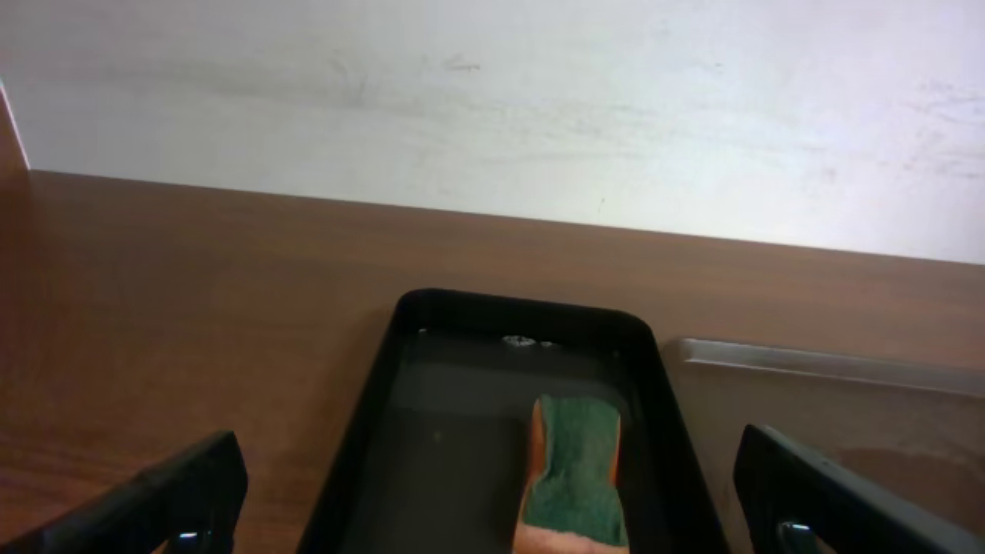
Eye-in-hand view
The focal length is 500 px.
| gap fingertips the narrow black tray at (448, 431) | 22.8 cm |
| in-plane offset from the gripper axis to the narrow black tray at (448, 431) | left: 2.8 cm / down: 15.2 cm |
